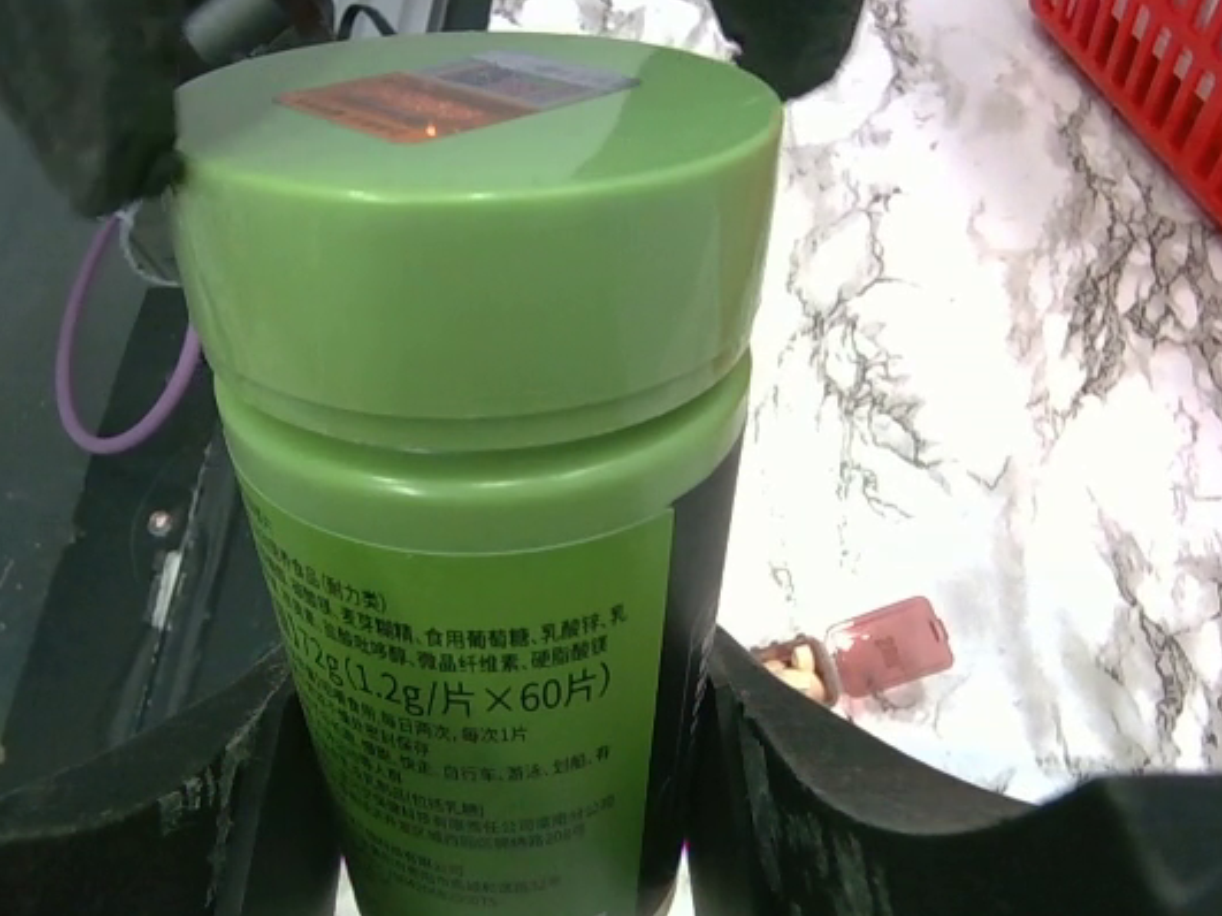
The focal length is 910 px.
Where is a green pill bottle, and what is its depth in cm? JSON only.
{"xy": [472, 254], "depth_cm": 5.6}
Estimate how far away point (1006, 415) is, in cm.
37.8
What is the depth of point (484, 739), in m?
0.085
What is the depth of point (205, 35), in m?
0.345
